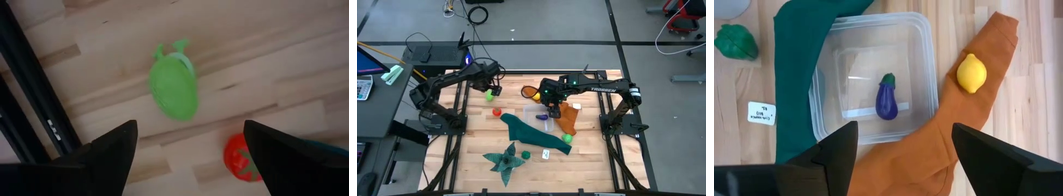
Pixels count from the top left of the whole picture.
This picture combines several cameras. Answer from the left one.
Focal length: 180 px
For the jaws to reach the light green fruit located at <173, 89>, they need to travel 1.2 cm left, 0.4 cm up and 7.3 cm forward.
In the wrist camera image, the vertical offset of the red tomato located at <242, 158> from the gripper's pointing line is 6.6 cm down.
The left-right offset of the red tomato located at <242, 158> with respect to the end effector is 6.1 cm right.
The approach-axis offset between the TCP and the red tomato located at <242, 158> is 5.7 cm.
